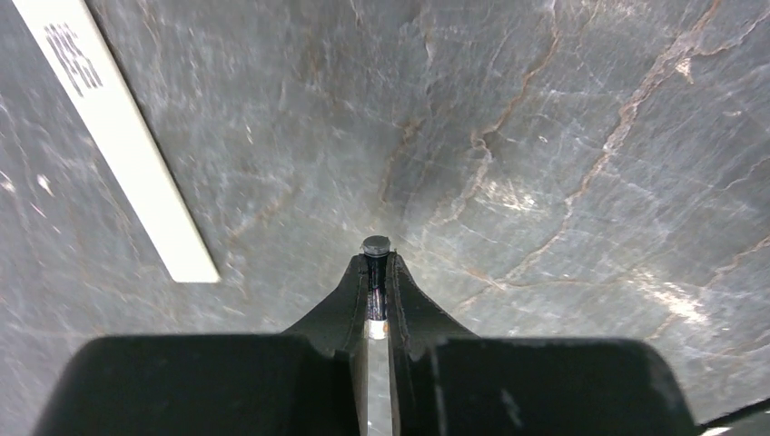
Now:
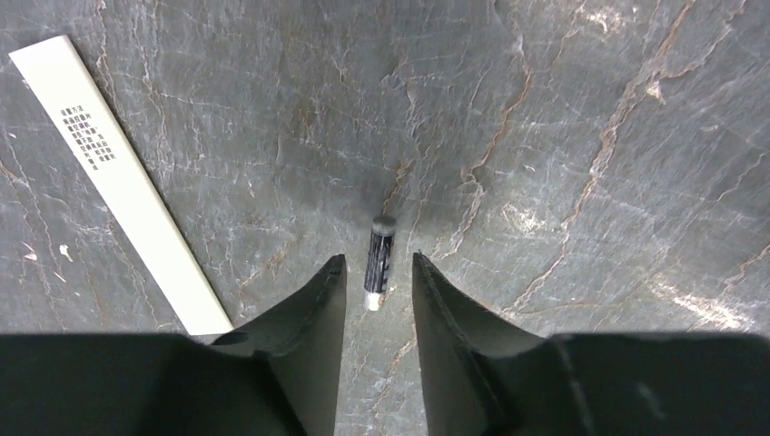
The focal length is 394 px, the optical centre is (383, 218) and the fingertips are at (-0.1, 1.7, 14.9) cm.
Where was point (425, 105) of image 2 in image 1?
[443, 61]
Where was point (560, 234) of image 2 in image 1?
[563, 210]
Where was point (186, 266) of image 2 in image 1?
[175, 210]
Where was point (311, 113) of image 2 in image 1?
[321, 58]
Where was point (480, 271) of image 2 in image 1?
[478, 240]
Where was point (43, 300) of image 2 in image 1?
[19, 233]
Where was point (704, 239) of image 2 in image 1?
[704, 227]
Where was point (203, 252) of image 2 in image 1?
[193, 197]
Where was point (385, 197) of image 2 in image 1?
[390, 155]
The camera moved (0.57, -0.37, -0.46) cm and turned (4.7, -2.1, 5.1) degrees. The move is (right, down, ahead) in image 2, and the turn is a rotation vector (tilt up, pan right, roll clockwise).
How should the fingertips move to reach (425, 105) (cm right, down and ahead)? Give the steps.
Match in image 1: (443, 61)
Lens distortion: small
With the camera's turn undone = (443, 61) rotated by (-4.7, 2.1, -5.1) degrees = (443, 91)
Disparity in x = 443 - 425 = 18 px
Pixels from centre = 443 - 383 = 60 px
Depth = (focal length × move right - pixels from centre × move ahead) / disparity = (394 × 0.57 - 60 × (-0.46)) / 18 = (224.58 - (-27.6)) / 18 = 252.18 / 18 = 14.0 cm
Right of the camera = (x - centre x) × depth / focal length = (425 - 383) × 14.0 / 394 = 1.5 cm
Down from the camera = (y - centre y) × depth / focal length = (105 - 218) × 14.0 / 394 = -4.0 cm
Offset = (right, down, depth) - fingertips = (1.5, -4.0, 14.0) - (-0.1, 1.7, 14.9) = (1.6, -5.7, -0.9) cm
Is that point where the fingertips would close? no
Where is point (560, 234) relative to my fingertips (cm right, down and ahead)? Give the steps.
Match in image 1: (563, 210)
Lens distortion: small
With the camera's turn undone = (563, 210) rotated by (-4.7, 2.1, -5.1) degrees = (581, 226)
Disparity in x = 581 - 560 = 21 px
Pixels from centre = 581 - 383 = 198 px
Depth = (focal length × move right - pixels from centre × move ahead) / disparity = (394 × 0.57 - 198 × (-0.46)) / 21 = (224.58 - (-91.08)) / 21 = 315.66 / 21 = 15.0 cm
Right of the camera = (x - centre x) × depth / focal length = (560 - 383) × 15.0 / 394 = 6.7 cm
Down from the camera = (y - centre y) × depth / focal length = (234 - 218) × 15.0 / 394 = 0.6 cm
Offset = (right, down, depth) - fingertips = (6.7, 0.6, 15.0) - (-0.1, 1.7, 14.9) = (6.8, -1.1, 0.1) cm
Is that point where the fingertips would close? no
